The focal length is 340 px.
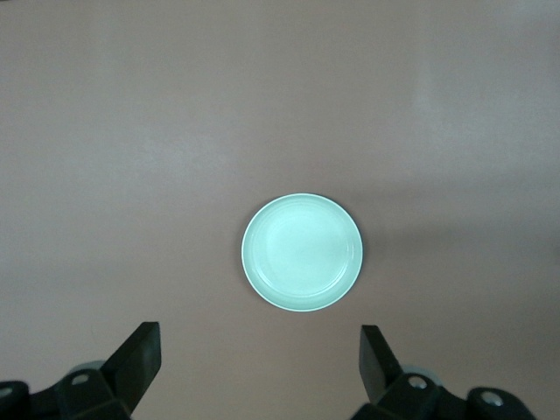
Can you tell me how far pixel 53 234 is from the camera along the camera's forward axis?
1.926ft

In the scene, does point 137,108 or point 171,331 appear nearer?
point 137,108

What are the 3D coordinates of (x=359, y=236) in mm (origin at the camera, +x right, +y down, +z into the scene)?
(125, 38, 557)

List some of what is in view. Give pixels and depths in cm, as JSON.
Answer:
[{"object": "mint green plate", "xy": [302, 252], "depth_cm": 58.6}]

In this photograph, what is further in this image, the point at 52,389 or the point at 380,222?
the point at 380,222

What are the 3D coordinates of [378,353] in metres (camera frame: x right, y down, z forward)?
(0.035, 0.051, 0.124)

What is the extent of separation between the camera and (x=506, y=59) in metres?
0.55

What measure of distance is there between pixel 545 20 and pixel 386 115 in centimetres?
29.2

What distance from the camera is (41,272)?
0.59 metres

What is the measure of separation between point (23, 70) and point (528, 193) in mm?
874

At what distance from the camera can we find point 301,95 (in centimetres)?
55.9

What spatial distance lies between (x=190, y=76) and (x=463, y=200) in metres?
0.51

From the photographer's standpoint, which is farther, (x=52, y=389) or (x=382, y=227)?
(x=382, y=227)

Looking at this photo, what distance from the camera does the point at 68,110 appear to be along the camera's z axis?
1.845 ft

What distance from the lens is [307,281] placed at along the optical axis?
1.939ft

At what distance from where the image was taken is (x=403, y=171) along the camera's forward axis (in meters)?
0.57

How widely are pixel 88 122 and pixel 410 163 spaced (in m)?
0.55

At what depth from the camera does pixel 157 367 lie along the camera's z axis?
0.15m
